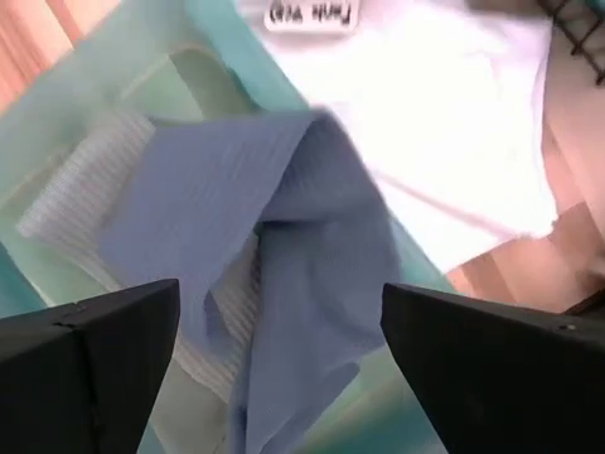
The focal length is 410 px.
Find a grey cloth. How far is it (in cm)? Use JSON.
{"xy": [265, 170], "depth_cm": 16.9}
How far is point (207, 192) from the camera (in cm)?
18.5
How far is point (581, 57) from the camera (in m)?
0.240
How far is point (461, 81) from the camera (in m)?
0.221
